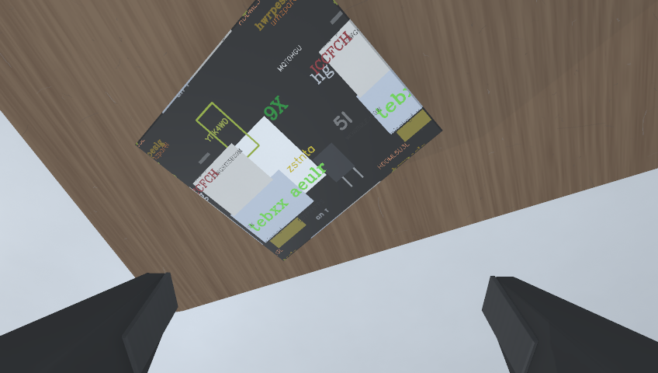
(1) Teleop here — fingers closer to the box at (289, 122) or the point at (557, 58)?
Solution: box at (289, 122)
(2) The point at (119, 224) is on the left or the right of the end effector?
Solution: left
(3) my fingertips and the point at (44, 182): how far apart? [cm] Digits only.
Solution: 24.3
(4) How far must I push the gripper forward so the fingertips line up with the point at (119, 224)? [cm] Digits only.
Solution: 13.4
